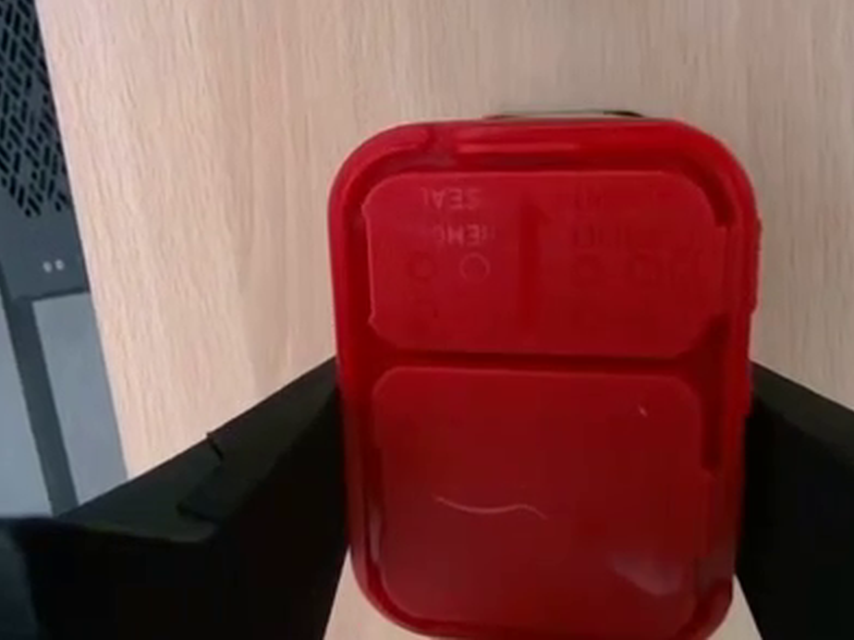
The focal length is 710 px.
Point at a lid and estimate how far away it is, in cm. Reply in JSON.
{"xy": [360, 445], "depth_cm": 8.5}
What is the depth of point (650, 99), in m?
0.149
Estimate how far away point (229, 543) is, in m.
0.058
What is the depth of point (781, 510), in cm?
8.0
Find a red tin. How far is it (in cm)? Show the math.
Location: (543, 379)
Edges: (338, 376), (750, 376)
Span in the image = 750 - 338 = 412 px
Actual span: about 4.7 cm
Distance from the camera = focal length * actual span / span in the image = 710 * 4.7 / 412 = 8.1 cm
